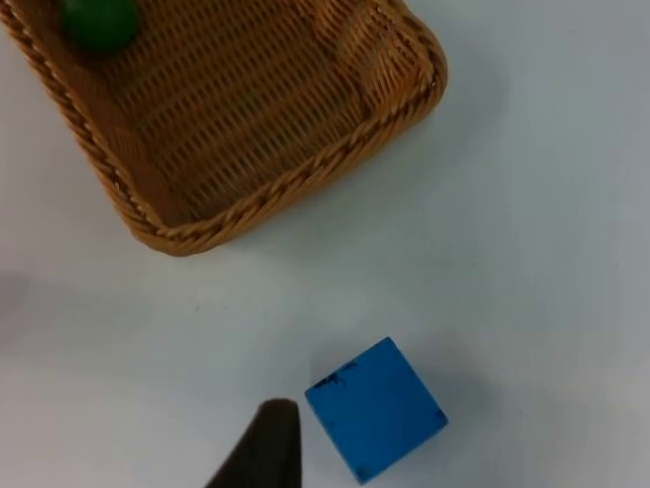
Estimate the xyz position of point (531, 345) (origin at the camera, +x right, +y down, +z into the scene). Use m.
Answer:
(0.114, 0.056, 0.383)

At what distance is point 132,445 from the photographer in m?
0.37

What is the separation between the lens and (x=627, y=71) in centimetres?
44.1

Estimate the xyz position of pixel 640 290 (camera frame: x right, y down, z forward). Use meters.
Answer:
(0.176, 0.026, 0.391)

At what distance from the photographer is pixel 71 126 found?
1.204 feet

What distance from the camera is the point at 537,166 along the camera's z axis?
420mm

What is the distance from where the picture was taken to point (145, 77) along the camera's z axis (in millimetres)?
438

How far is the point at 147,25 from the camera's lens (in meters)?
0.45

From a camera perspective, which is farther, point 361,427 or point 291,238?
point 291,238

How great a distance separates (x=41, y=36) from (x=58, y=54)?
0.01 m

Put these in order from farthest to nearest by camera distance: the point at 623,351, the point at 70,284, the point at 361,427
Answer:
the point at 70,284
the point at 623,351
the point at 361,427

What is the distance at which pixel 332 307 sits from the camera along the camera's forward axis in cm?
39.4

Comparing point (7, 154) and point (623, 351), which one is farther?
point (7, 154)

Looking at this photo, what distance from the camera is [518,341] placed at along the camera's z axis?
0.38m

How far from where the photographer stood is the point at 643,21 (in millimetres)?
454

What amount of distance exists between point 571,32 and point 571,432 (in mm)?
251

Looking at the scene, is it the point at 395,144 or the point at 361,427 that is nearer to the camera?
the point at 361,427

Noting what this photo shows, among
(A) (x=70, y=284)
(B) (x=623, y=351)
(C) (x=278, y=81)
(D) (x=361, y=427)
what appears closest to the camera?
(D) (x=361, y=427)

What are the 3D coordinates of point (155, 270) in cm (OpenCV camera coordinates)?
(-9.9, 1.6, 40.6)

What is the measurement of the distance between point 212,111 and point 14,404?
20.1cm

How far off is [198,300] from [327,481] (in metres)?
0.12

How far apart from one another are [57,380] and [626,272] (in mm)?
323

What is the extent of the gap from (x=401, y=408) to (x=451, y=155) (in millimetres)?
170
